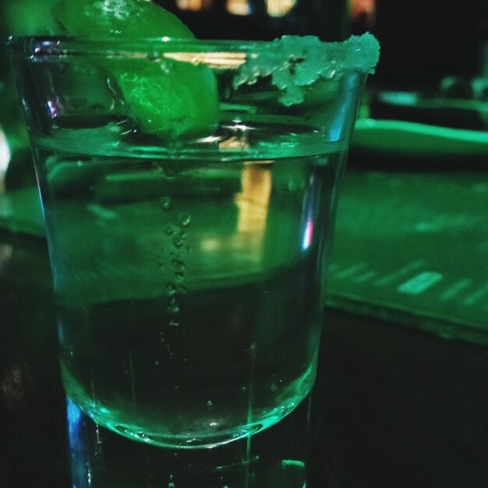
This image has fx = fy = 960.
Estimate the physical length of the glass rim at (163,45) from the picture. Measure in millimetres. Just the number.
45

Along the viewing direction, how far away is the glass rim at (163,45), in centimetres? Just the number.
11.4

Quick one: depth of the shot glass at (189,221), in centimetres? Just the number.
12.4

